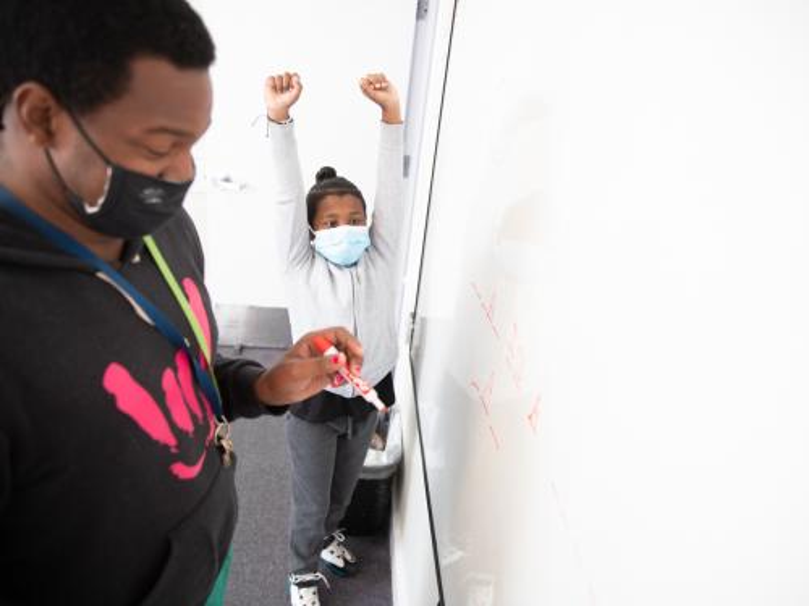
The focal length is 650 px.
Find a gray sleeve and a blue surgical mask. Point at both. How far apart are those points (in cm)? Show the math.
Gray sleeve: pixel (288, 196), depth ≈ 142.7 cm
Blue surgical mask: pixel (342, 243), depth ≈ 150.1 cm
Offset in the image plane ≈ 14.5 cm
Depth offset = 150.1 − 142.7 = 7.4 cm
Straight-line distance = √(offset in the image plane² + depth offset²) = √(14.5² + 7.4²) = 16.3 cm
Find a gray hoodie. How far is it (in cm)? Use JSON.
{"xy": [335, 281], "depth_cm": 151.3}
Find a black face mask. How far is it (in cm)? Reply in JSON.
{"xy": [125, 197], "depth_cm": 79.0}
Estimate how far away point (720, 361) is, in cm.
59.4
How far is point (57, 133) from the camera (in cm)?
74.1
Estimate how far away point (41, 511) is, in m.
0.77
